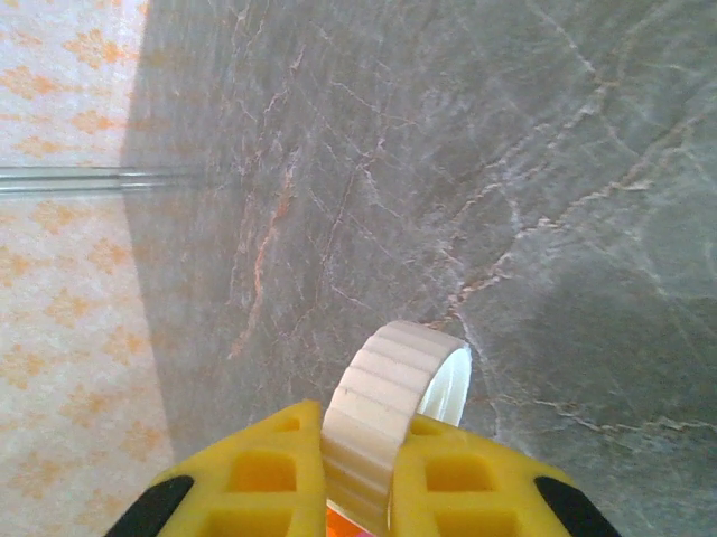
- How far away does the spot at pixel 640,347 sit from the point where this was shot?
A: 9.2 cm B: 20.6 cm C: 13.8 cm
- A
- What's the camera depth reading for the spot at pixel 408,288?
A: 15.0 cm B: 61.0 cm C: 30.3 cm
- A
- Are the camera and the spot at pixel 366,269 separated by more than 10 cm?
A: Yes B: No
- A
